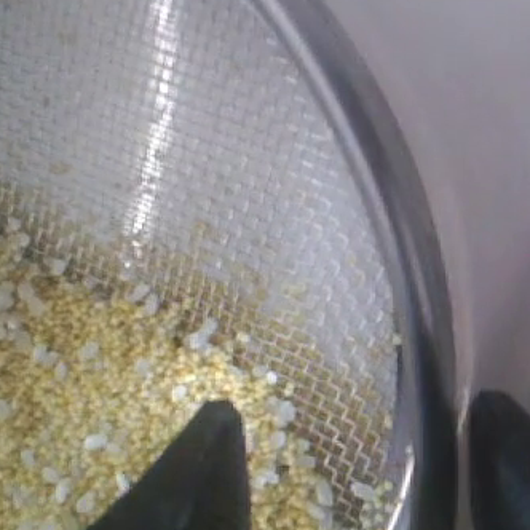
find the forward offset of the sieve seen at (x=123, y=67) from the fingertips along the approach axis
Report lengths in mm. No need to be exact. Format: JSON
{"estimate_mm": 51}
Gripper pointing at the sieve seen at (x=123, y=67) with under 50 mm of offset from its axis? Format: JSON
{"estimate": false}
